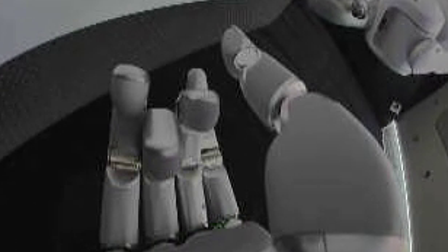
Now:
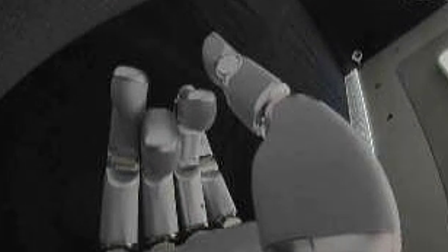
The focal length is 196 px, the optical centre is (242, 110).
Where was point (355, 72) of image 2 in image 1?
[393, 123]
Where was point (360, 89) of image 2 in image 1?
[397, 142]
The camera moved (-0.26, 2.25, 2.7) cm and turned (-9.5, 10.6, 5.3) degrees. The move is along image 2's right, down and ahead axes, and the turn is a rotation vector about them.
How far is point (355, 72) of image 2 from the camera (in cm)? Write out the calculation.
In image 1: (393, 123)
Lens distortion: too large to triangulate
Estimated depth ≈ 283.1 cm
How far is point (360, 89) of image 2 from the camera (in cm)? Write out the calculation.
In image 1: (397, 142)
Lens distortion: too large to triangulate
Estimated depth ≈ 265.9 cm
